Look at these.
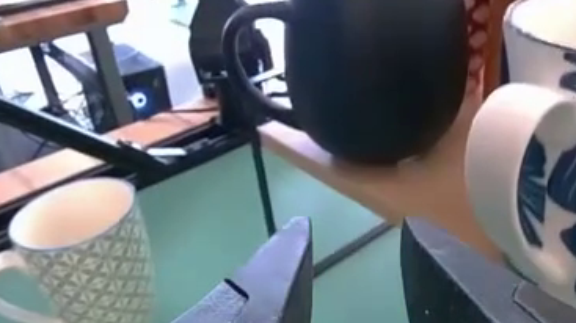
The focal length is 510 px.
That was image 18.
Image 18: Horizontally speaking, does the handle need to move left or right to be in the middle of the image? Right
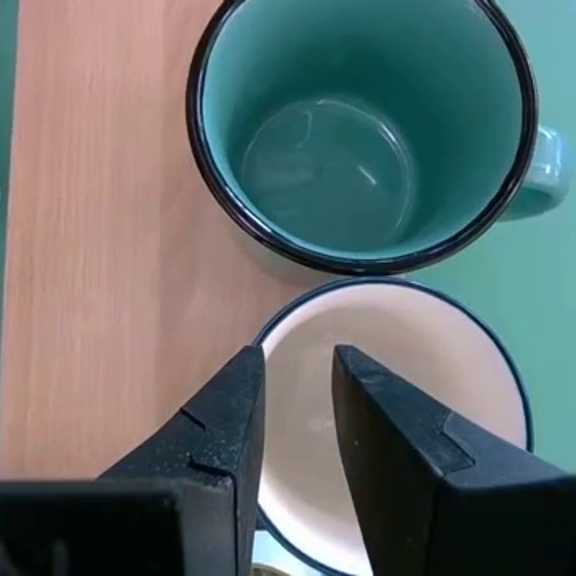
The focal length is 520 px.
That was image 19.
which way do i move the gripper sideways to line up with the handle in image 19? Right
